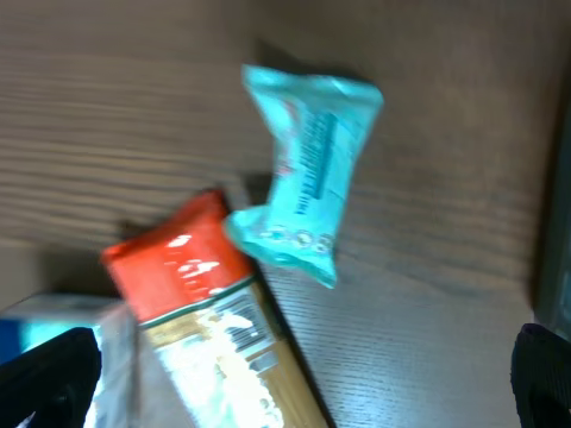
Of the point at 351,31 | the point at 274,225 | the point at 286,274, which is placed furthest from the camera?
the point at 286,274

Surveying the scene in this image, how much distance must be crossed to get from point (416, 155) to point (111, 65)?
21.9 centimetres

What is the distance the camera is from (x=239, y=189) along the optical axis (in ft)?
0.895

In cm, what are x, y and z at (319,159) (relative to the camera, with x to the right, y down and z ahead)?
(2.0, -3.1, 22.5)

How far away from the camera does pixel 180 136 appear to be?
0.885ft

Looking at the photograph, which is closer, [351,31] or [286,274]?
[351,31]

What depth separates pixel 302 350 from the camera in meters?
0.289

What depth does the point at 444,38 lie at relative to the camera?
248mm

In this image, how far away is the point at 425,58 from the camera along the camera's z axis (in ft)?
0.822

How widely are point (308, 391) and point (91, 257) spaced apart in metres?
0.190

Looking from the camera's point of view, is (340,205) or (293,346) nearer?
(340,205)

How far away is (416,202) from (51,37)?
278 millimetres

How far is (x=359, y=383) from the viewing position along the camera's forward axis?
291mm

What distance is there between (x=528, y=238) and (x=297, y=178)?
0.555 ft

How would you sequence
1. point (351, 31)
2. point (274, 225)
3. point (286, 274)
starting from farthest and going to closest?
point (286, 274), point (351, 31), point (274, 225)

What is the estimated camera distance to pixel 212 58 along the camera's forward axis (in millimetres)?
260

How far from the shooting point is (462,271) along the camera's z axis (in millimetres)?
272

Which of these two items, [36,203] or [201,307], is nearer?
[201,307]

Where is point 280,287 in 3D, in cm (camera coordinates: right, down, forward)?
(-0.4, 5.3, 28.3)

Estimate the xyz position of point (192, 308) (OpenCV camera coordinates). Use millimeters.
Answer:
(-63, 64, 259)

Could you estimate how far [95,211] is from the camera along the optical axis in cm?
28.3

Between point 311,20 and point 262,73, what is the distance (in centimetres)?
6.0

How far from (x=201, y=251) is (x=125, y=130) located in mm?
104
